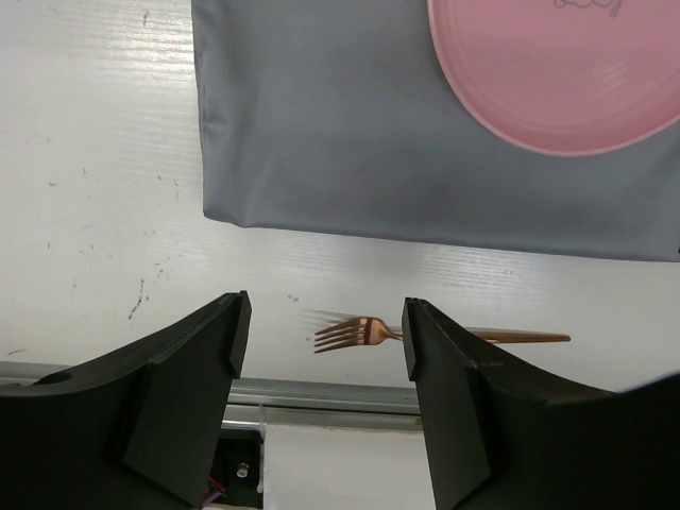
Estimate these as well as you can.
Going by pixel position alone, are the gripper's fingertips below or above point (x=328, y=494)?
Above.
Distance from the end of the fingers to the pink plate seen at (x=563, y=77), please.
9.0 in.
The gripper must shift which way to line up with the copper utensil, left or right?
Right.
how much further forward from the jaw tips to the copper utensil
3.6 in.
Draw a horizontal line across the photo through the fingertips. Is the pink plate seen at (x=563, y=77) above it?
Yes.
